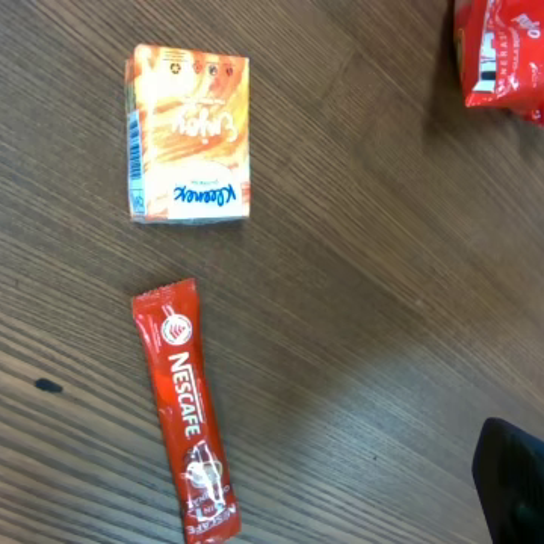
<question>In top-left-origin pixel coordinates, is the y of the barcode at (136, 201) minus the y of the orange Kleenex pack negative or positive?</question>
<answer>positive</answer>
<question>Were the photo reflected across its vertical midline, where would the red packet at (166, 307) end up, right or left?</question>
<answer>right</answer>
